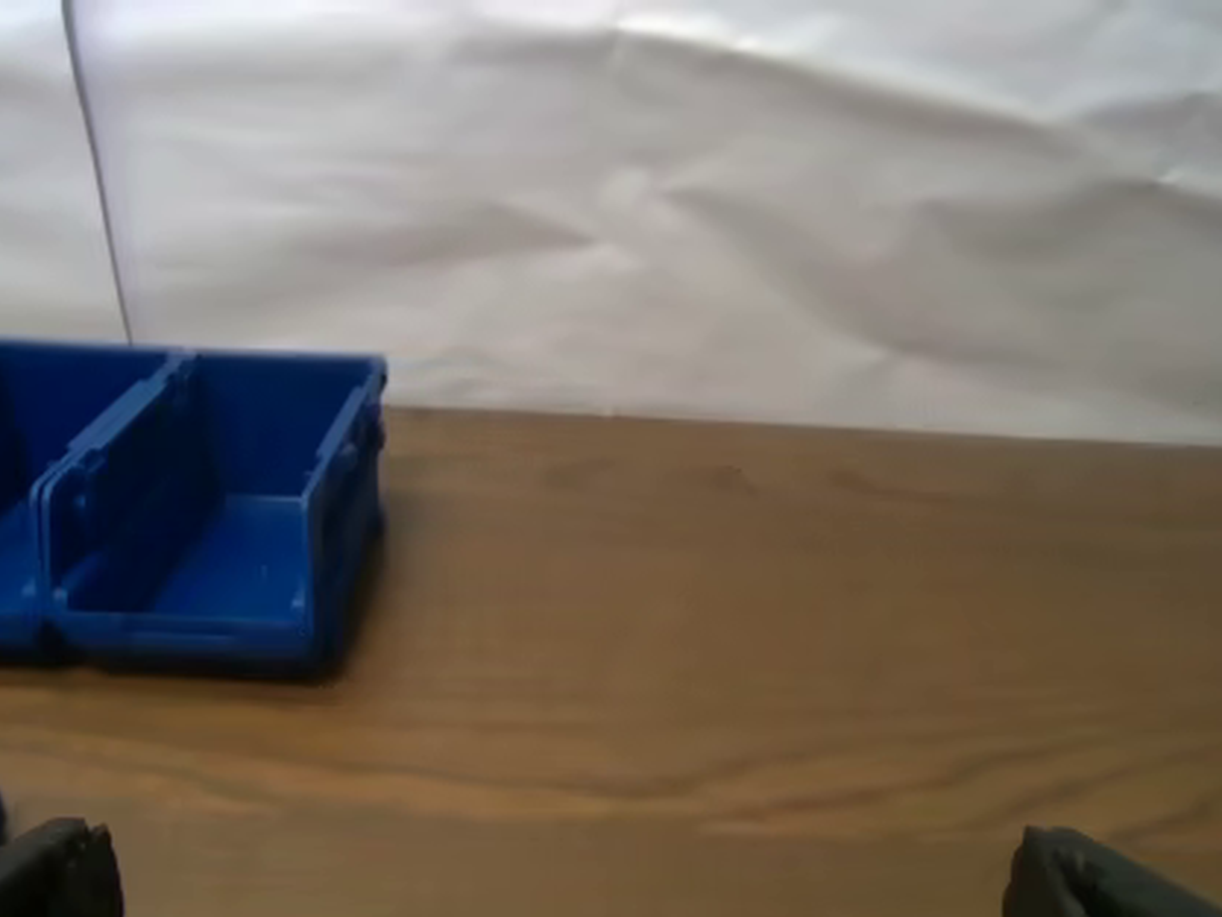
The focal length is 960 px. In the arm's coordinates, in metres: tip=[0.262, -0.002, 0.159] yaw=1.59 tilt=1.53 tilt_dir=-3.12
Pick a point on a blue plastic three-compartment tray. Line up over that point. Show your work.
Blue plastic three-compartment tray: pixel (39, 499)
Where the gripper would land: below the picture
Gap right in the picture ≈ -0.193 m
Gap up in the picture ≈ 0.227 m
Picture right, in the arm's axes = (cos(yaw), sin(yaw)) = (cos(1.59), sin(1.59)) = (-0.019, 1.000)
Picture up, in the arm's axes = (-sin(yaw), cos(yaw)) = (-1.000, -0.019)
Move = gap right × picture right + gap up × picture up = -0.193 × (-0.019, 1.000) + 0.227 × (-1.000, -0.019) = (-0.223, -0.197) m
Target = tip + move = (0.262, -0.002) + (-0.223, -0.197) = (0.039, -0.199) m
Length of the move = √((-0.223)² + (-0.197)²) = 0.298 m
Lined up to begin with (within 0.02 m)? 0.298 ≥ 0.02, so no
